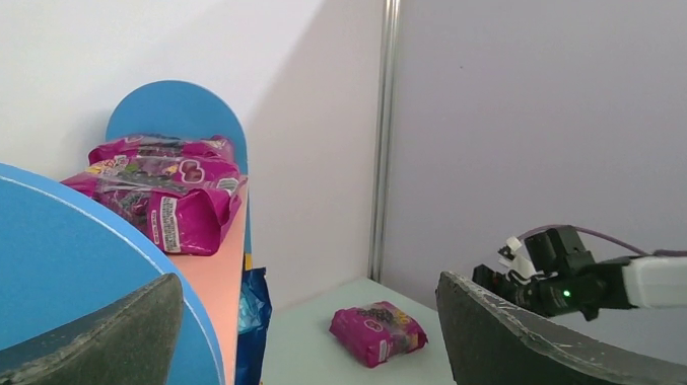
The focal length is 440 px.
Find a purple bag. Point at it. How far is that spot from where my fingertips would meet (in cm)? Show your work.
Where the fingertips would meet: at (309, 282), depth ≈ 14.9 cm
Purple bag: at (379, 332), depth ≈ 86.4 cm
Ahead = object depth - fingertip depth = 86.4 - 14.9 = 71.5 cm
Right of the fingertips ≈ 13.1 cm
Down from the fingertips ≈ 18.5 cm
Straight-line distance = √(ahead² + right² + down²) = √(71.5² + 13.1² + 18.5²) = 75.0 cm
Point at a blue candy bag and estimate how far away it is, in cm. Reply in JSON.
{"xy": [256, 307], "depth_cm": 47.6}
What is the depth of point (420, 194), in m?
1.077
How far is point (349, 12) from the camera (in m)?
0.942
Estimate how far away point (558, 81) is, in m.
0.785
